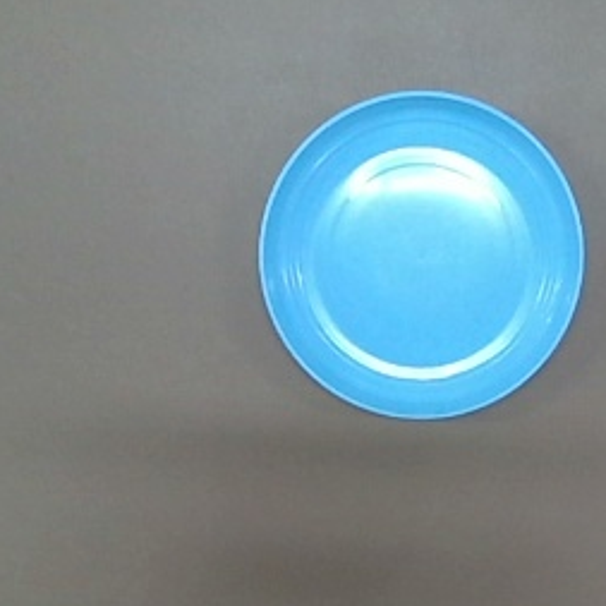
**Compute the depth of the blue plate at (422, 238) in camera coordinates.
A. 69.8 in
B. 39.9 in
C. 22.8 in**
C. 22.8 in

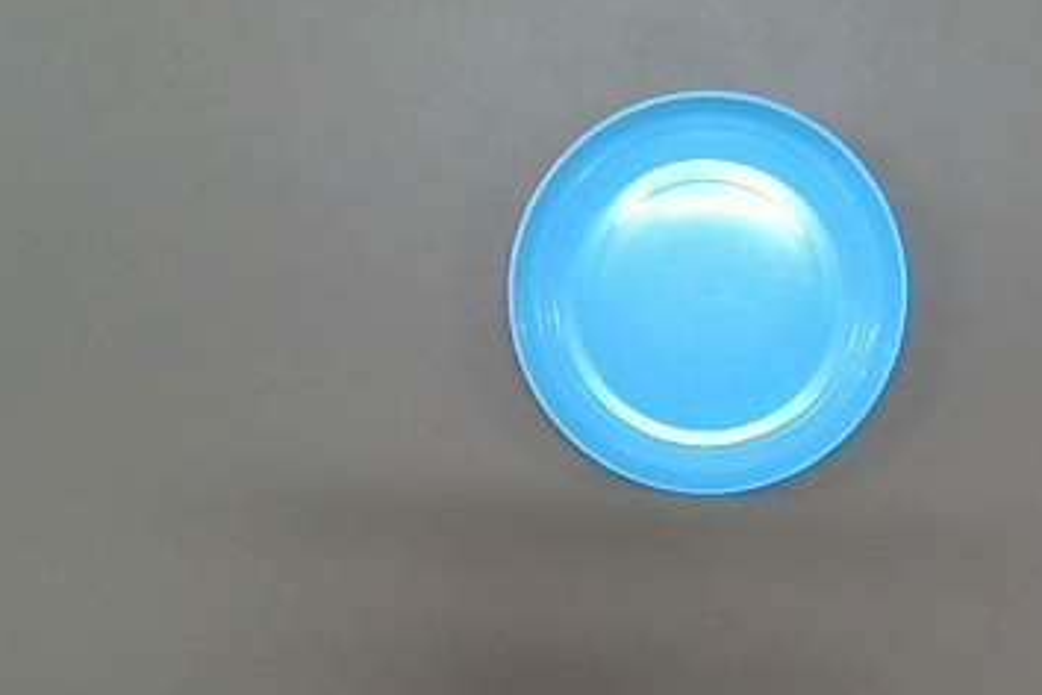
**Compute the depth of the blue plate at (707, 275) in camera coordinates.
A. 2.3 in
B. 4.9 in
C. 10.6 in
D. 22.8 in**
D. 22.8 in

